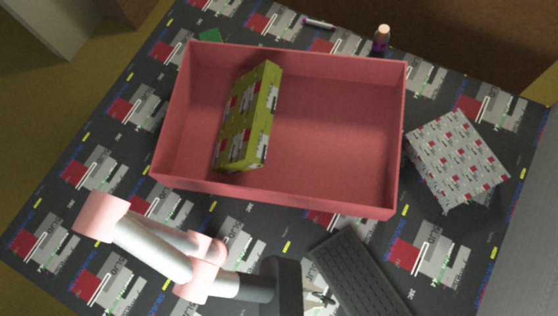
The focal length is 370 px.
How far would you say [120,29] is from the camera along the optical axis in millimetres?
2205

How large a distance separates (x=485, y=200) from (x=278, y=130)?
0.571 meters

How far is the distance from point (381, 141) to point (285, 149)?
265 mm

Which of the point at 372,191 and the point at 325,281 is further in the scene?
the point at 372,191

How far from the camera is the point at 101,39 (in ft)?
7.194

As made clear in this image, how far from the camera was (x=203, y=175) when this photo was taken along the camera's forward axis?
3.349 ft

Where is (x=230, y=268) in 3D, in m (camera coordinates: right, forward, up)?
(-0.123, 0.936, -0.283)

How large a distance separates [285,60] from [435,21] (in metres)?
0.634

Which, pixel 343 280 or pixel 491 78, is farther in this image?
pixel 491 78

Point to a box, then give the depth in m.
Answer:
(247, 120), 0.892 m

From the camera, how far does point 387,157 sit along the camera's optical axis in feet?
3.257

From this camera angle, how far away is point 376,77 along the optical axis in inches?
40.75

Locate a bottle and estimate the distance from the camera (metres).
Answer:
[381, 39], 1.038 metres

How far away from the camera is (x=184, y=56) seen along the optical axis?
101.5 cm

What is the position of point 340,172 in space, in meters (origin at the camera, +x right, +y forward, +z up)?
(0.166, 0.990, -0.040)

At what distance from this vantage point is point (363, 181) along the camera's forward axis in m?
0.977

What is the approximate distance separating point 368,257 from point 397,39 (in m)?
0.955

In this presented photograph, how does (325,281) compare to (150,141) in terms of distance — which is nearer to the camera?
(325,281)

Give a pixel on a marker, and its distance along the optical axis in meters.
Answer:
[318,24], 1.141 meters

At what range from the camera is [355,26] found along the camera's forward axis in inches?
60.31
